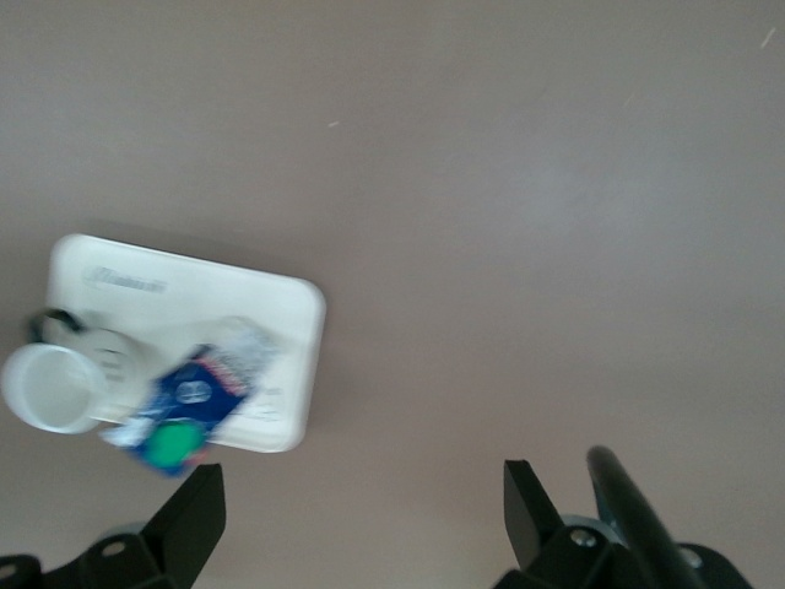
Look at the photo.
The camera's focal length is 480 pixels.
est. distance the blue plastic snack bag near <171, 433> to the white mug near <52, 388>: 0.23 m
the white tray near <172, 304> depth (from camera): 0.56 m
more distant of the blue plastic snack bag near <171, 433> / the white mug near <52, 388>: the white mug
